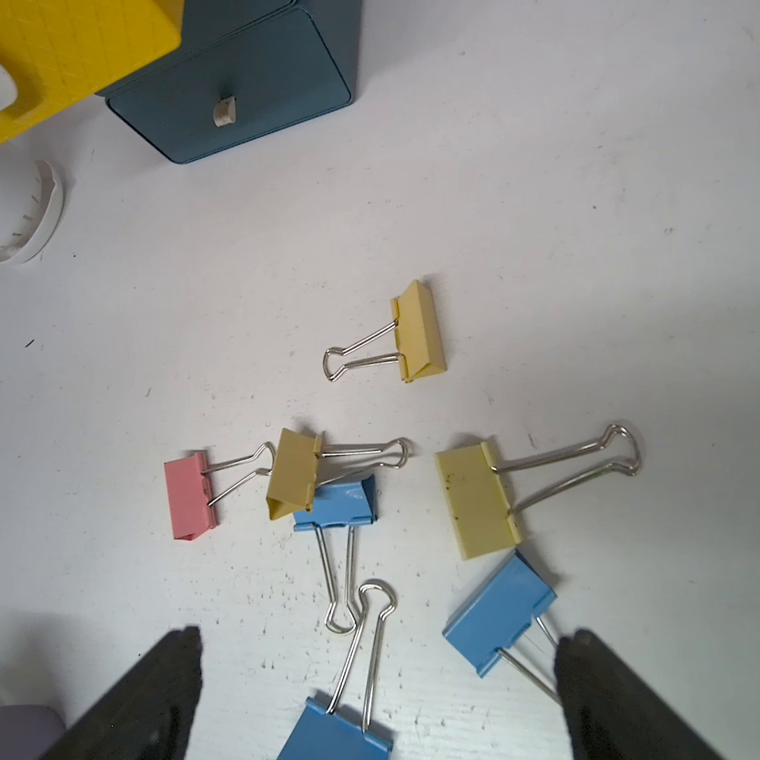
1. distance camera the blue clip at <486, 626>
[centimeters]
21.2 cm
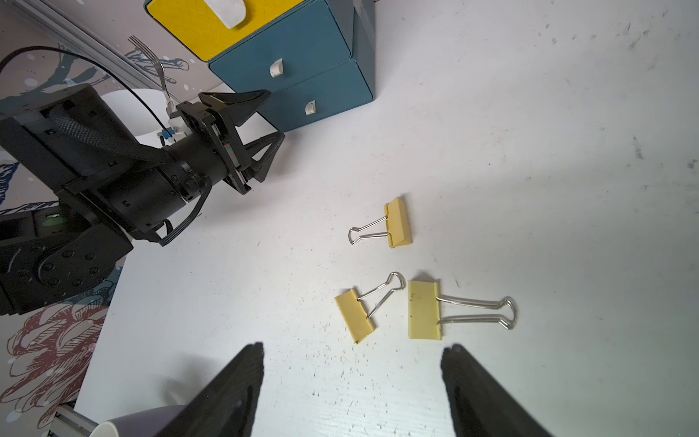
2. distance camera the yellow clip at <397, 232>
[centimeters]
28.4 cm
